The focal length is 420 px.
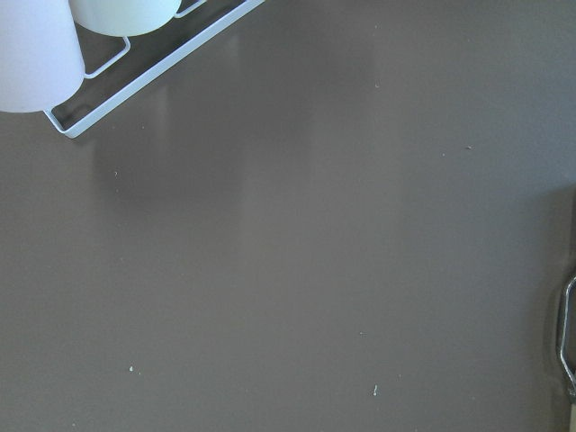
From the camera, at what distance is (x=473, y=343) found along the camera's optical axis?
325 millimetres

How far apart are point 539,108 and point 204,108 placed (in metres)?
0.277

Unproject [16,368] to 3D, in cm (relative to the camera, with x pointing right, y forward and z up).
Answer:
(-20.7, 31.8, -11.5)

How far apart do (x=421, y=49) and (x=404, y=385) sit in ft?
0.896

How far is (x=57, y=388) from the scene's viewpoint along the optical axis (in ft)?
1.039

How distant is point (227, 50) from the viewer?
34.8 cm

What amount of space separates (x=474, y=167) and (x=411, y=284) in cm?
10.9

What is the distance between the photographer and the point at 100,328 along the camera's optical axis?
12.68 inches

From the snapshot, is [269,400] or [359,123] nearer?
[269,400]

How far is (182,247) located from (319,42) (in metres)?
0.202

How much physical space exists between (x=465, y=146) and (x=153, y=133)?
254 millimetres

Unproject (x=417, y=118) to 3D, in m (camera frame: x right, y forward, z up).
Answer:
(0.106, 0.344, 0.082)

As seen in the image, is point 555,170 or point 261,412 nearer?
point 261,412

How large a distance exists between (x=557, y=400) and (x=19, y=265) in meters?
0.431

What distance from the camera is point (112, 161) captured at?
1.103 feet

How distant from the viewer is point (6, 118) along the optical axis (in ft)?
1.110

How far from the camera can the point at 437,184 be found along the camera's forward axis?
338 millimetres

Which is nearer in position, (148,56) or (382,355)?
(382,355)

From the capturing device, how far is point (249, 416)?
317 millimetres

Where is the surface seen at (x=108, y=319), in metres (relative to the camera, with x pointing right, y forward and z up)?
(-0.139, 0.323, -0.078)

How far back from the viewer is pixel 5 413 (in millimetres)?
314
